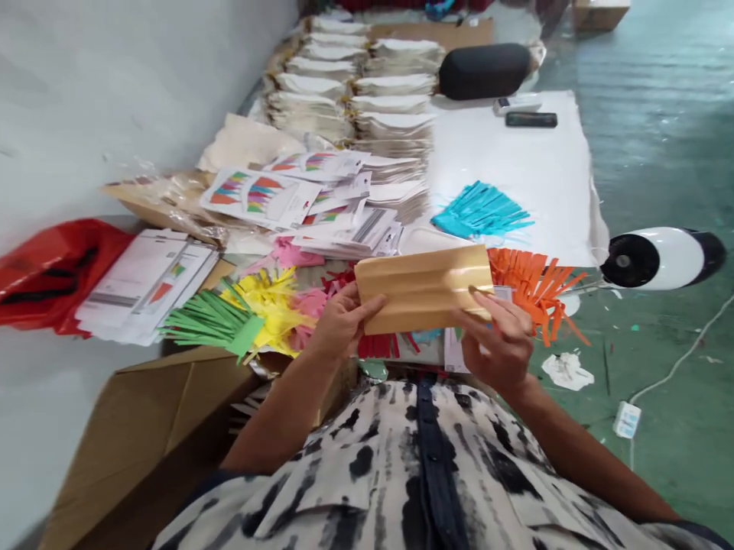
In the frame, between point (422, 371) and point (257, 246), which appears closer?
point (422, 371)

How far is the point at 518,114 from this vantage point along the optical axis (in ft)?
2.516

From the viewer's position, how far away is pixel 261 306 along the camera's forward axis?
59.6 cm

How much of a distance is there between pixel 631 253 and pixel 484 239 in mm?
496

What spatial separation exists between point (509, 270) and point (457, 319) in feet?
1.339

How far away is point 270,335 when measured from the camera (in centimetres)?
59.6

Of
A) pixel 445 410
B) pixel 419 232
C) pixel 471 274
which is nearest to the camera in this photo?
pixel 471 274

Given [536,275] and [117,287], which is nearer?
[536,275]

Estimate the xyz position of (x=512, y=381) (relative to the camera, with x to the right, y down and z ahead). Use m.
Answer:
(0.172, 0.167, 0.269)

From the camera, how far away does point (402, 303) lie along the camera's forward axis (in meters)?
0.314

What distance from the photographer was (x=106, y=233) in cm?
69.9

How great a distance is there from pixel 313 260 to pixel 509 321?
0.525 meters

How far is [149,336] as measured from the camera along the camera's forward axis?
64.1 centimetres

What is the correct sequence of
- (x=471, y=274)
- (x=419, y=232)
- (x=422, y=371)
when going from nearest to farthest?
(x=471, y=274) → (x=422, y=371) → (x=419, y=232)

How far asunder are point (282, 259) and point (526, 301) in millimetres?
646

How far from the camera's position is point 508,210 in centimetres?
64.8

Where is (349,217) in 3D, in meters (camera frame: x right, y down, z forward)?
(-0.038, -0.169, 0.542)

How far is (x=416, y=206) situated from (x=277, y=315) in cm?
52.2

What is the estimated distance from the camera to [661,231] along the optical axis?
2.269 ft

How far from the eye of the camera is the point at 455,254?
11.77 inches

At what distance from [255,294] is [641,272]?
3.620 ft

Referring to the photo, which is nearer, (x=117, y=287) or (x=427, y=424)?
(x=427, y=424)

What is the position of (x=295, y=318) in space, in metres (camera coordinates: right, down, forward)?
(-0.169, 0.139, 0.595)
